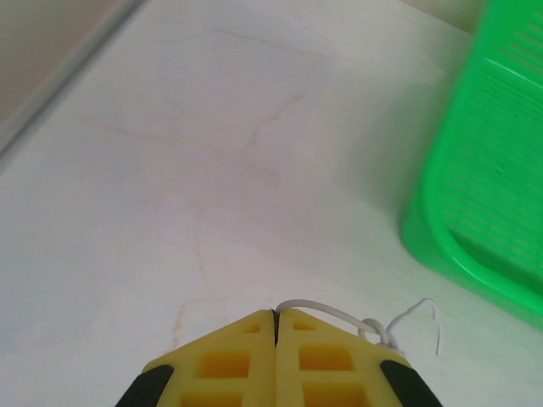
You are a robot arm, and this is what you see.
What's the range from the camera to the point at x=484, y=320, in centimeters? 31.2 centimeters
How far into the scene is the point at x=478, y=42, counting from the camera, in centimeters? 29.6 centimeters
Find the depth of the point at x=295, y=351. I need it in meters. 0.069 meters
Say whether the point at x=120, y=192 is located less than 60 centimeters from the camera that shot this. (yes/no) yes
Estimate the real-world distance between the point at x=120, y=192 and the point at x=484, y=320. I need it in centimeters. 35.7 centimeters
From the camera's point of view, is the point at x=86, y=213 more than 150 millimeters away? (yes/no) yes
